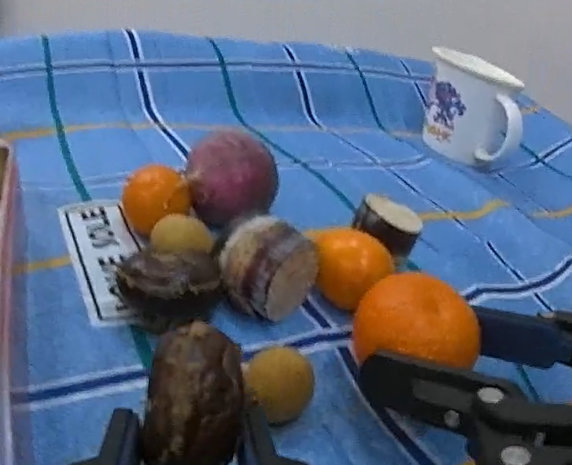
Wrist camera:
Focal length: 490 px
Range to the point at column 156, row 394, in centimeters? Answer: Somewhere near 9.6 cm.
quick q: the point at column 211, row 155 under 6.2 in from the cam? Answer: No.
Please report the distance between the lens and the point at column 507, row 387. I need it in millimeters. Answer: 117 mm or so.
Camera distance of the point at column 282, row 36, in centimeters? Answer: Roughly 135.3 cm.
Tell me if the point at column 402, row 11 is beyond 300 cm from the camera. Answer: No.
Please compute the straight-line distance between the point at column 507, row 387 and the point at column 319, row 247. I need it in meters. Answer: Just about 0.116 m.
